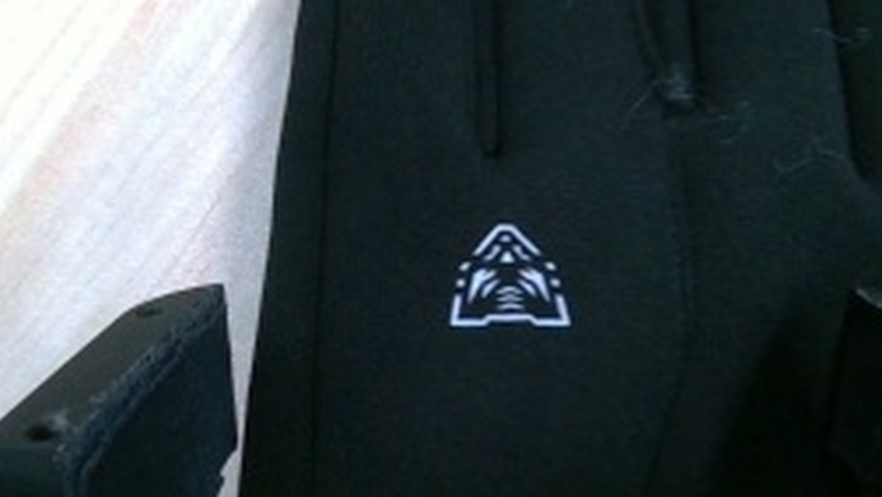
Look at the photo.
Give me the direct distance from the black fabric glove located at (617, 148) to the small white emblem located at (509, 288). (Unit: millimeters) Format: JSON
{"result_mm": 30}
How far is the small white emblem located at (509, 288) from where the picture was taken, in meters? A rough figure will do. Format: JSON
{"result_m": 0.10}
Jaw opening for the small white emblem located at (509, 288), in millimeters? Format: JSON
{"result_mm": 13}
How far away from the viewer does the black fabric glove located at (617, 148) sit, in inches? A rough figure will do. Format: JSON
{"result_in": 5}
